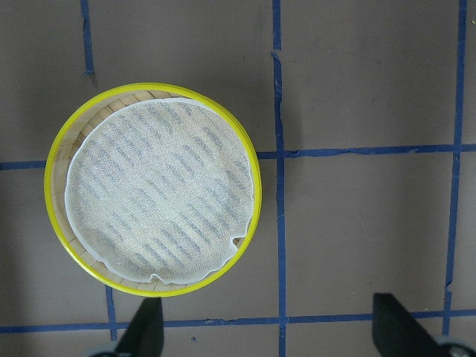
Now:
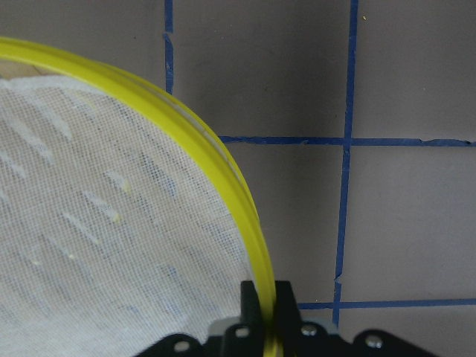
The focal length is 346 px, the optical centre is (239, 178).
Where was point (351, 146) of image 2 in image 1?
[461, 153]
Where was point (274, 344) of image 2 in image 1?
moved
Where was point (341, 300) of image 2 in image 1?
[452, 309]
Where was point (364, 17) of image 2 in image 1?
[473, 21]
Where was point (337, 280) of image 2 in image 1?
[447, 288]
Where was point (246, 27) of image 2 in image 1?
[353, 39]
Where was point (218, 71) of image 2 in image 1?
[325, 84]
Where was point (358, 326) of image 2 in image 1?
[470, 333]
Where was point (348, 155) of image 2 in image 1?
[458, 161]
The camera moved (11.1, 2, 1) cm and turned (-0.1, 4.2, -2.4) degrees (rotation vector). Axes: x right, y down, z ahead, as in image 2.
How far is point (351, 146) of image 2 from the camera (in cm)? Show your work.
Match in image 1: (461, 153)
Lens distortion: small
With the camera's turn undone = (461, 153) rotated by (0.1, -4.2, 2.4) degrees = (428, 162)
Shift in x = 428 - 351 = 77 px
Pixels from centre = 428 - 239 = 189 px
Depth = (focal length * move right - pixels from centre * move ahead) / shift = (346 * 11.1 - 189 * 1) / 77 = (3840.6 - 189) / 77 = 3651.6 / 77 = 47.4 cm
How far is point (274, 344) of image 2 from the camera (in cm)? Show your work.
Match in image 1: it moved, so can't triangulate
Depth ≈ 13.6 cm
